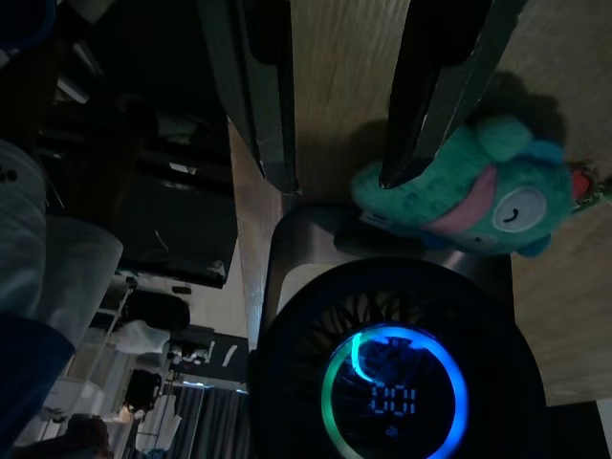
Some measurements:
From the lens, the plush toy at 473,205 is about 7.2 in away.
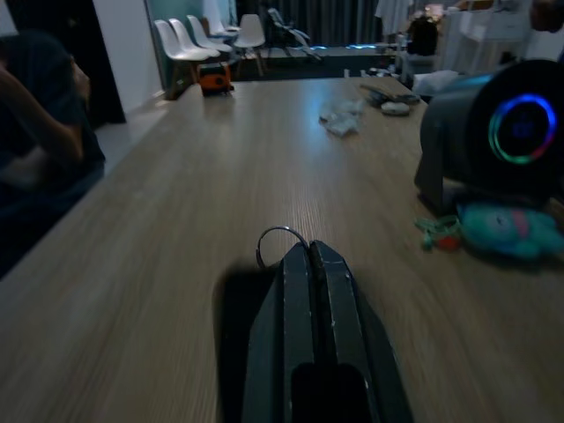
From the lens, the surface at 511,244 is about 13.8 in away.
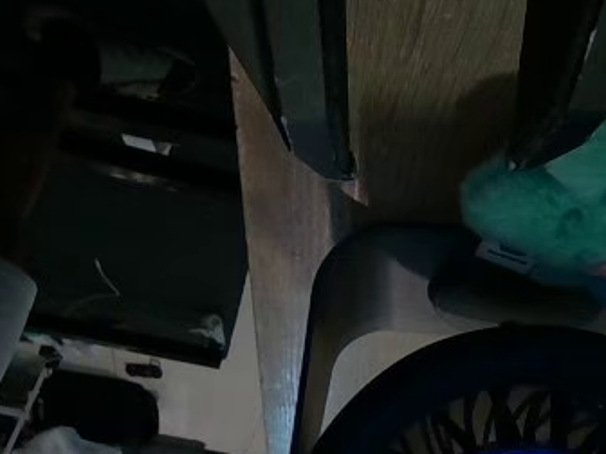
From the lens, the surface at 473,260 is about 8.9 in away.
